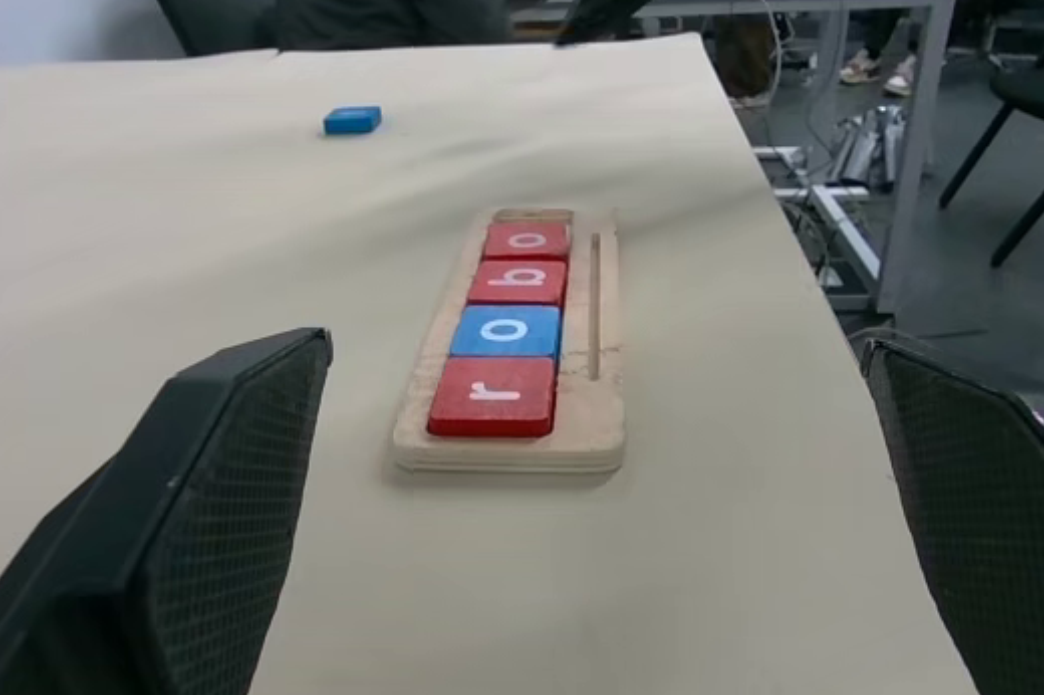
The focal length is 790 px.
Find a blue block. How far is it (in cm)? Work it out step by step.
Pixel: (490, 332)
Opposite edges: (456, 331), (559, 331)
Apparent span = 559 - 456 = 103 px
True span: about 3.0 cm
Distance from the camera = focal length * true span / apparent span = 790 * 3.0 / 103 = 23.0 cm
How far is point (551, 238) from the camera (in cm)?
28.9
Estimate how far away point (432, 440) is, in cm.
19.3
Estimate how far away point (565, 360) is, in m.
0.219
